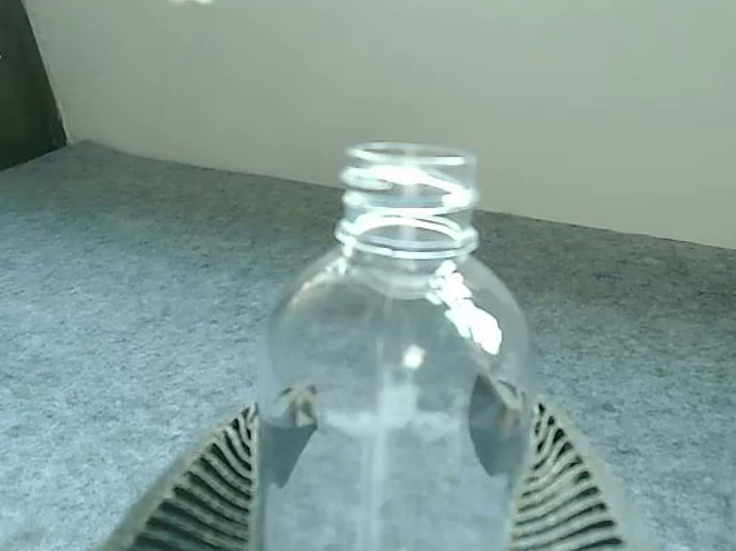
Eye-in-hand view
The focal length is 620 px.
Give me the depth of the bottle at (393, 396). Use centimeters. The bottle at (393, 396) sits about 11.5 cm away.
What's the distance from my viewpoint to the point at (345, 102)? Use centimeters. Depth: 50.9 cm.
What's the range from the camera to the point at (520, 75)? Use centimeters. Somewhere near 42.1 cm.
Tell me: the point at (732, 320) or the point at (357, 25), which is nearer the camera? The point at (732, 320).
how far between the bottle at (393, 396) and the point at (357, 25)
Use centimeters. 41.2 cm
What's the z-distance of the point at (177, 296) from the camera? Use centimeters. Looks like 40.7 cm.
Say the depth of the point at (434, 64). Use centimeters. The point at (434, 64) sits about 45.1 cm away.
Camera distance of the point at (247, 14)? Use centimeters. It's 52.0 cm away.
